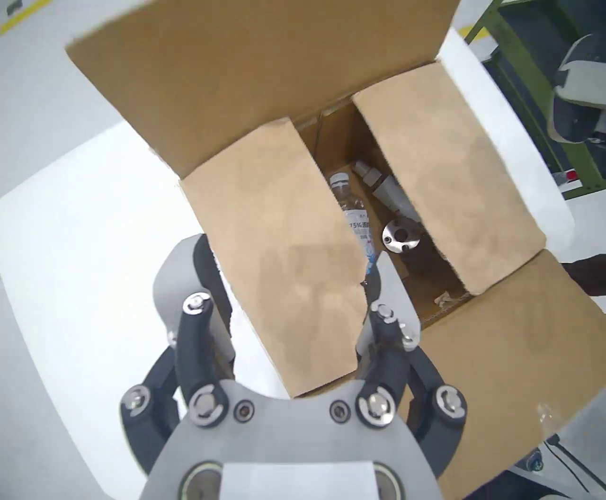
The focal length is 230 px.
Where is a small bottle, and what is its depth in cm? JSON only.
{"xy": [386, 188], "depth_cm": 34.3}
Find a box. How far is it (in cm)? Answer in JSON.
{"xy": [255, 99], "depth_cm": 18.4}
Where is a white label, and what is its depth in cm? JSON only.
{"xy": [356, 218], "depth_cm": 31.5}
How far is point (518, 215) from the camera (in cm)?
21.5
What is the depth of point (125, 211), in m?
0.369
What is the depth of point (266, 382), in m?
0.360
